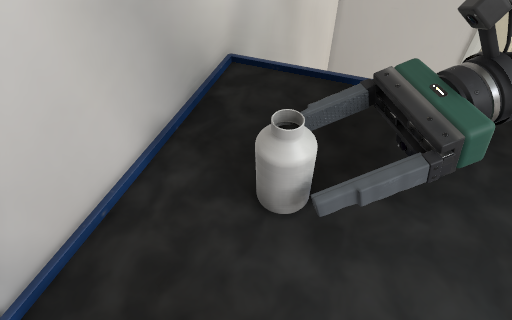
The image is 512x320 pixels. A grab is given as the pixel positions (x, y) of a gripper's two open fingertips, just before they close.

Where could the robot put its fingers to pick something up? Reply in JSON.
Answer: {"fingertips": [[243, 146], [329, 152]]}

